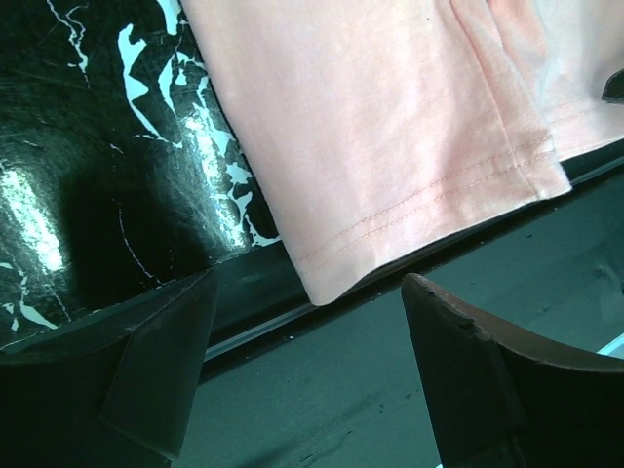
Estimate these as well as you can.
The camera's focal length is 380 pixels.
**Question:** how far is pixel (x=204, y=430) from pixel (x=392, y=85) in real life
**Answer:** approximately 16.0 centimeters

**Question:** Which one is more in the foreground, pixel (x=521, y=30) or pixel (x=529, y=214)?
**Answer:** pixel (x=521, y=30)

**Question:** please estimate depth for pixel (x=434, y=251)
**Answer:** approximately 19.0 centimeters

**Question:** Tell me the distance between pixel (x=434, y=251) and pixel (x=529, y=214).
**Answer:** approximately 6.9 centimeters

**Question:** Quick sanity check: pixel (x=223, y=38) more than 30 centimeters out from the camera? Reply YES or NO.
**Answer:** NO

